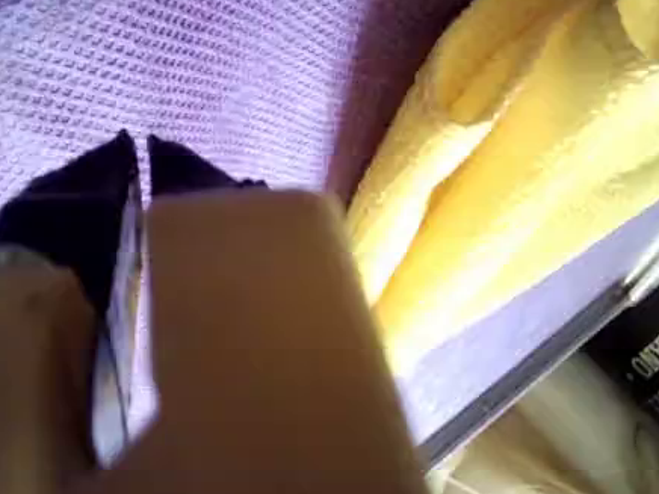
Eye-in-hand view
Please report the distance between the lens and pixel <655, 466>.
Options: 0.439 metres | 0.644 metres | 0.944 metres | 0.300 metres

0.944 metres

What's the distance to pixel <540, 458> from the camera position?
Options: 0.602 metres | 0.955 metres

0.955 metres

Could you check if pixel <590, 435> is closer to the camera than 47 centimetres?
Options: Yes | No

No

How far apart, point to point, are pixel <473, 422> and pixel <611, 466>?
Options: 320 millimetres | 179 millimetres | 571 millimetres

320 millimetres

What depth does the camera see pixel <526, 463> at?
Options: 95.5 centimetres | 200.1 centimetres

95.5 centimetres

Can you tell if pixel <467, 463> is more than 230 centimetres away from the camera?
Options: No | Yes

No

